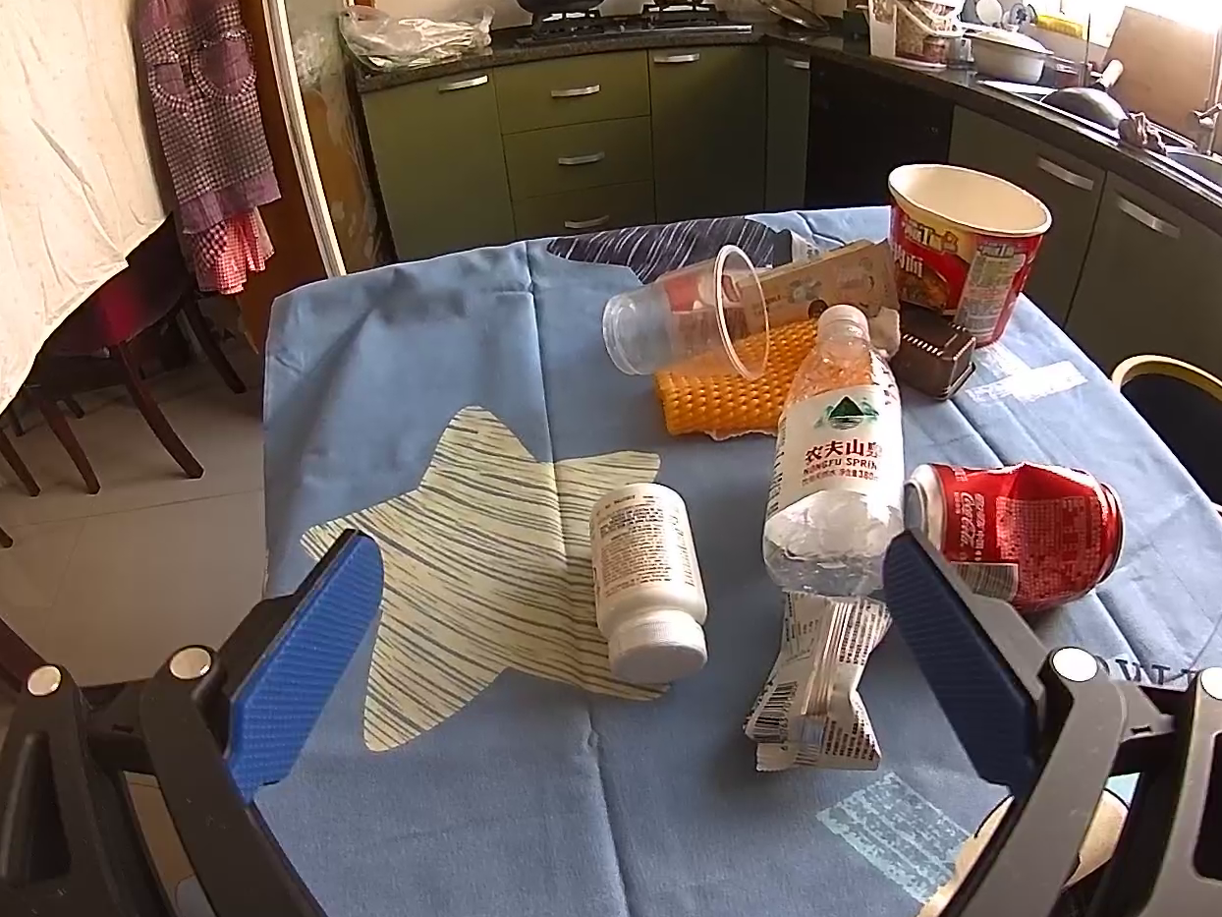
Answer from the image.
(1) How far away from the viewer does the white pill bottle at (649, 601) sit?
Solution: 22.5 centimeters.
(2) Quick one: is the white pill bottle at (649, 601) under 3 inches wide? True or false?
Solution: True.
